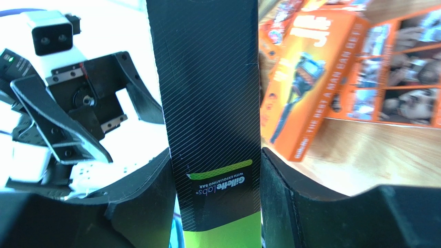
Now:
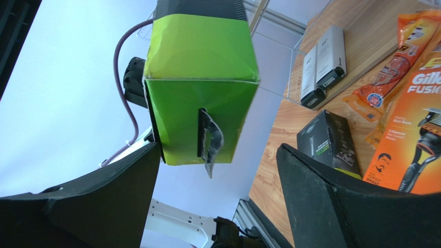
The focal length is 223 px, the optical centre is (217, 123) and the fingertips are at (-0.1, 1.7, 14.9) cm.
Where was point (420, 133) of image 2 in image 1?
[294, 76]
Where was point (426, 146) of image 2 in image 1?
[296, 88]
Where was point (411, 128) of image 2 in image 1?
[290, 71]
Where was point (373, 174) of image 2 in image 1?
[265, 111]
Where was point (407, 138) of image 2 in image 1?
[287, 80]
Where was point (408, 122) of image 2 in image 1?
[289, 65]
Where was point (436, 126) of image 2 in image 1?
[303, 70]
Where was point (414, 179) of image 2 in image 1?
[287, 116]
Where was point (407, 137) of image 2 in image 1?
[287, 79]
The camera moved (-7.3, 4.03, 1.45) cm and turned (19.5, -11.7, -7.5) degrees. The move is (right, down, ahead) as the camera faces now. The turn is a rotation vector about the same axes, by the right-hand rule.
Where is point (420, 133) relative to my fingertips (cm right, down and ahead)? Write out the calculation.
Same point in image 1: (294, 76)
Lens distortion: small
Without the rotation = (294, 76) rotated by (-19.5, 11.7, 7.5) degrees = (350, 167)
Disparity in x = 350 - 420 = -70 px
Pixels from centre = 350 - 217 = 133 px
Depth = (focal length * move right - pixels from centre * move ahead) / disparity = (223 * (-7.3) - 133 * 1.45) / (-70) = (-1627.9 - 192.85) / (-70) = -1820.75 / (-70) = 26.0 cm
Right of the camera ~ 23.9 cm
Down from the camera ~ 1.3 cm
Offset = (right, down, depth) - fingertips = (23.9, 1.3, 26.0) - (-0.1, 1.7, 14.9) = (24.0, -0.4, 11.1) cm
If I closed now, would that point be between the fingertips? no
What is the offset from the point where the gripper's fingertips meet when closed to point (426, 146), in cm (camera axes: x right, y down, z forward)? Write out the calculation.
Same point in image 1: (296, 88)
Lens distortion: small
Without the rotation = (296, 88) rotated by (-19.5, 11.7, 7.5) degrees = (353, 180)
Disparity in x = 353 - 426 = -73 px
Pixels from centre = 353 - 217 = 136 px
Depth = (focal length * move right - pixels from centre * move ahead) / disparity = (223 * (-7.3) - 136 * 1.45) / (-73) = (-1627.9 - 197.2) / (-73) = -1825.1 / (-73) = 25.0 cm
Right of the camera ~ 23.7 cm
Down from the camera ~ 2.7 cm
Offset = (right, down, depth) - fingertips = (23.7, 2.7, 25.0) - (-0.1, 1.7, 14.9) = (23.8, 1.0, 10.1) cm
If I closed now, would that point be between the fingertips? no
